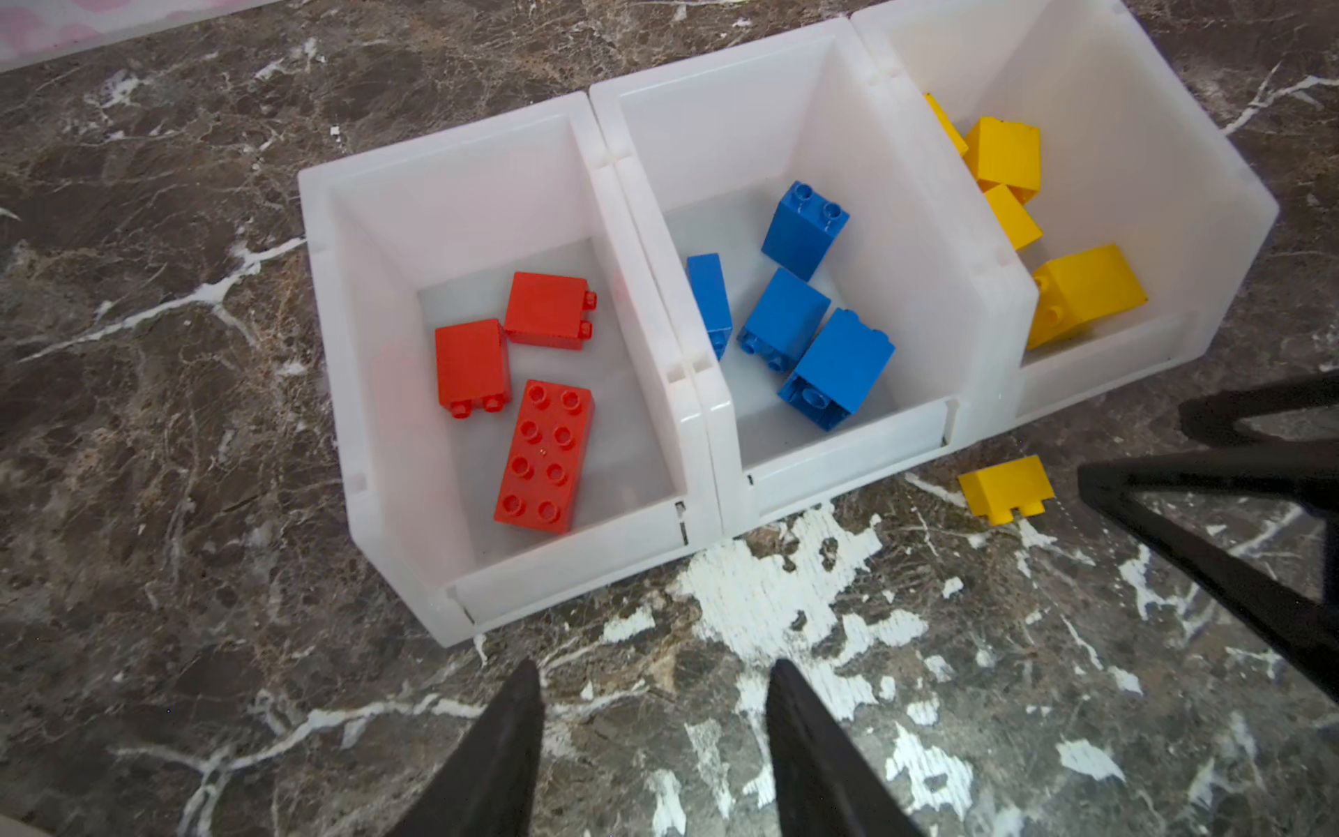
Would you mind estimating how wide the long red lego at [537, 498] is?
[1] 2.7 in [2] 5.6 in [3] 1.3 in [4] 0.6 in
[3] 1.3 in

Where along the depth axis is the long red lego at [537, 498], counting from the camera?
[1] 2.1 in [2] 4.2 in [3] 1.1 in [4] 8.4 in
[4] 8.4 in

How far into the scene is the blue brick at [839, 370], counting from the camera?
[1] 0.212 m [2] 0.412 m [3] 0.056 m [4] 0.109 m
[1] 0.212 m

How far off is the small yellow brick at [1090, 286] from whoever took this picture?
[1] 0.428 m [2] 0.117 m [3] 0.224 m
[3] 0.224 m

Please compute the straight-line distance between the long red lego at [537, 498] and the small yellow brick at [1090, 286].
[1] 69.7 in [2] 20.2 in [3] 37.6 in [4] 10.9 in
[4] 10.9 in

